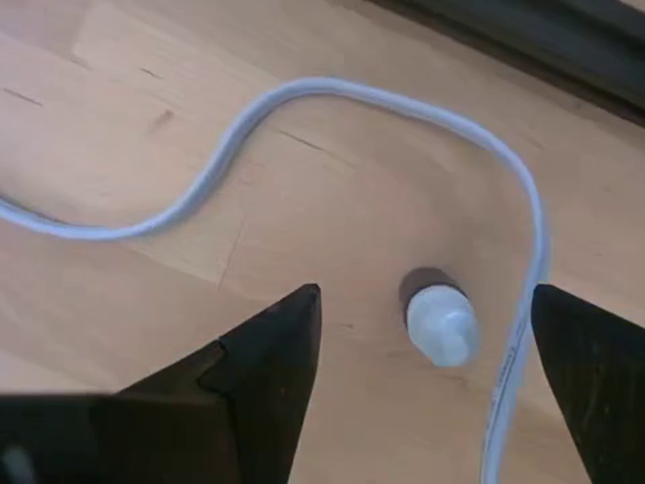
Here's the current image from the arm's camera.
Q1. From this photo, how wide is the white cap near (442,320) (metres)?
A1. 0.019 metres

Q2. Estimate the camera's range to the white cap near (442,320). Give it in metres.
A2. 0.115 metres

